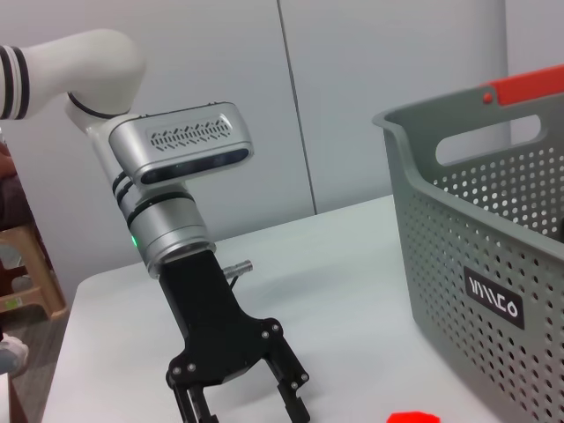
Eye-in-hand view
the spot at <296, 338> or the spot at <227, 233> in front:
The spot at <296, 338>.
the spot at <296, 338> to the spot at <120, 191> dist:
213 mm.
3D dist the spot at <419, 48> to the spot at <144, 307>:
513 mm.
